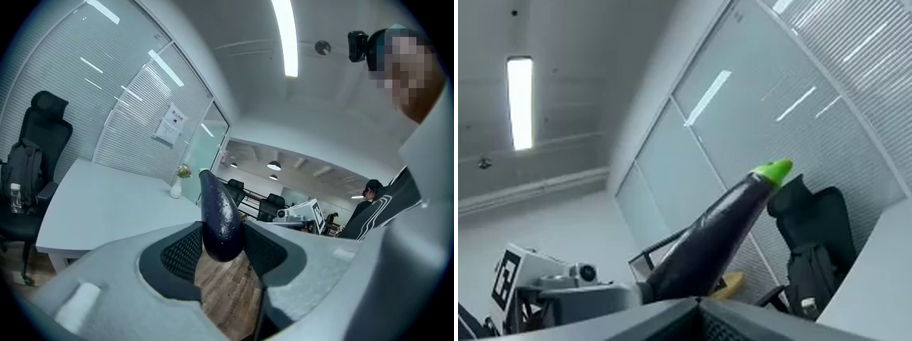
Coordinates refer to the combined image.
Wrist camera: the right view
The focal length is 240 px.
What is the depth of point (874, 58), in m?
0.994
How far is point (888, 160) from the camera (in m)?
1.071
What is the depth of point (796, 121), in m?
1.410
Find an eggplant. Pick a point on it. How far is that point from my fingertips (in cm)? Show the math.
Where the fingertips would meet: pixel (692, 299), depth ~ 10.7 cm
Eggplant: pixel (717, 228), depth ~ 15.4 cm
Ahead = object depth - fingertip depth = 15.4 - 10.7 = 4.7 cm
Right of the fingertips ~ 1.3 cm
Down from the fingertips ~ -2.6 cm
Straight-line distance = sqrt(ahead**2 + right**2 + down**2) = sqrt(4.7**2 + 1.3**2 + (-2.6)**2) = 5.5 cm
